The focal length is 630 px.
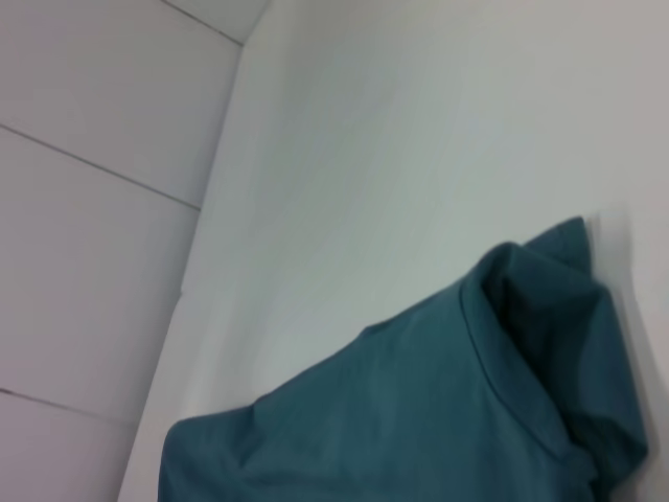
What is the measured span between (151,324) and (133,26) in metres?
0.57

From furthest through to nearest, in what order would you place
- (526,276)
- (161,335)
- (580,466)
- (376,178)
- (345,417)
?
1. (161,335)
2. (376,178)
3. (345,417)
4. (526,276)
5. (580,466)

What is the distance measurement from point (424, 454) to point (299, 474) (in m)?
0.14

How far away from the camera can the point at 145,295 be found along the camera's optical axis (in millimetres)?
1075

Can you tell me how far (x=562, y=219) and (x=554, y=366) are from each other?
0.286ft

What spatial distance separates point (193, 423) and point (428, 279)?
0.30 m

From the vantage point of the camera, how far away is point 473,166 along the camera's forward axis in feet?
1.37

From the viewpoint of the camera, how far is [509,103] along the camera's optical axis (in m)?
0.41

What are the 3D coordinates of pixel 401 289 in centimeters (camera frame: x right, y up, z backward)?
(4.3, -2.4, -44.0)

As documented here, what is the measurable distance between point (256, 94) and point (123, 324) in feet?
1.45

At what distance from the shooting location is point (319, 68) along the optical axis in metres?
0.81

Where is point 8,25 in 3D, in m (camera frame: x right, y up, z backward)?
(-0.564, 0.389, -1.084)

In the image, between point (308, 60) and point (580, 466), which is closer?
point (580, 466)

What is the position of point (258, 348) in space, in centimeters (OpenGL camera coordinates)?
(-8.2, -9.5, -63.7)

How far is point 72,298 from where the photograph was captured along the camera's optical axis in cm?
101.6

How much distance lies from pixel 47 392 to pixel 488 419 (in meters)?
0.87

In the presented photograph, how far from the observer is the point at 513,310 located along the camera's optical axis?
0.966 ft

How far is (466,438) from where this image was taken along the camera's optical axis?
0.28 meters

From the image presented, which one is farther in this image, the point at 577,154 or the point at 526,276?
the point at 577,154

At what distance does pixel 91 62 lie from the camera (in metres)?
1.14

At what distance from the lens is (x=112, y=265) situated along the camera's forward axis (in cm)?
106.0

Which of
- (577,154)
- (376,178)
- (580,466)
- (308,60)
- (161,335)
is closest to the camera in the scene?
(580,466)

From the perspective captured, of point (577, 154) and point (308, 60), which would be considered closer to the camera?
point (577, 154)
